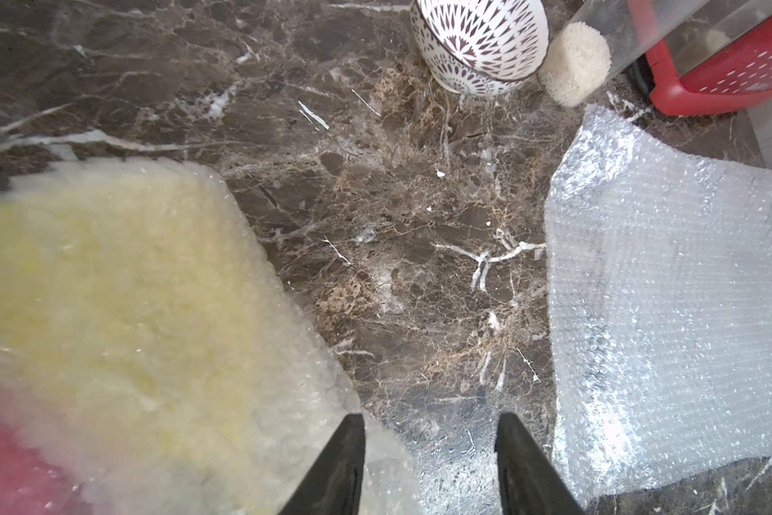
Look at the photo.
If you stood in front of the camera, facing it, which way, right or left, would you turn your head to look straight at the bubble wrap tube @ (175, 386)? right
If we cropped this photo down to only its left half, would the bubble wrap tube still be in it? yes
